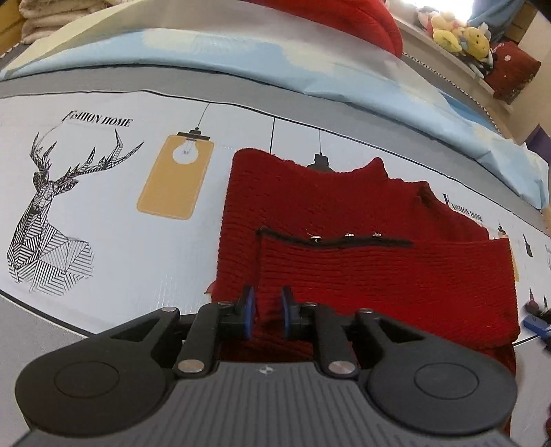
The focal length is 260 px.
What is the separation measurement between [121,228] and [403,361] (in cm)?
24.2

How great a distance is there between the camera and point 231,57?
38.5 cm

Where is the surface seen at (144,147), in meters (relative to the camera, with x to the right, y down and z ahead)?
(-0.148, -0.100, 0.267)

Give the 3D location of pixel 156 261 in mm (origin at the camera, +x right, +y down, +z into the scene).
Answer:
(-100, 27, 211)

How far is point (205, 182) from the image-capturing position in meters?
0.263

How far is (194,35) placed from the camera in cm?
38.6

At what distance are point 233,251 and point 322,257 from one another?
0.239ft

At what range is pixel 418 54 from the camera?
774 millimetres

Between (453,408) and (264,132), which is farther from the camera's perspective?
(264,132)

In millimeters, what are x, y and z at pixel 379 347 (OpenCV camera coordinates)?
(35, 36, 69)

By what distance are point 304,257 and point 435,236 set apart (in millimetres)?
200

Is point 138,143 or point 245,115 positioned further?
point 245,115

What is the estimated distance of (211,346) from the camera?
7.1 centimetres

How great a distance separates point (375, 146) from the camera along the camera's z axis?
1.226 feet

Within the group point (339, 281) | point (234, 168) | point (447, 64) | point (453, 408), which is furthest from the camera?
point (447, 64)

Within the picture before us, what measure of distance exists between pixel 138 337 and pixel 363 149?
0.378 metres

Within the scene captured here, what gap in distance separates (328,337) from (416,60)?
123.9 cm

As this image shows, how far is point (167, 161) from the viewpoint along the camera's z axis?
0.872 feet

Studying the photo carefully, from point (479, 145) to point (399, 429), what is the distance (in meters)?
0.705

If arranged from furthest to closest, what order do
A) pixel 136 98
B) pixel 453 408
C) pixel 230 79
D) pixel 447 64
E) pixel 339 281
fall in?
pixel 447 64 → pixel 230 79 → pixel 136 98 → pixel 339 281 → pixel 453 408

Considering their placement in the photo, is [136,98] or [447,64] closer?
[136,98]

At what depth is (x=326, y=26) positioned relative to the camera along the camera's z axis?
1.368ft

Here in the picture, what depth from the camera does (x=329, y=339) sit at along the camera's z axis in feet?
0.250
